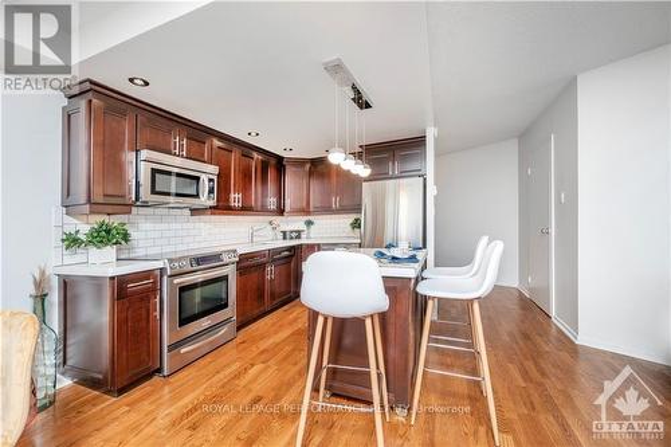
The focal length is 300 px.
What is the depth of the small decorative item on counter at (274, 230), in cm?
486.5
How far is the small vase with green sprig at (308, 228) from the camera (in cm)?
509.0
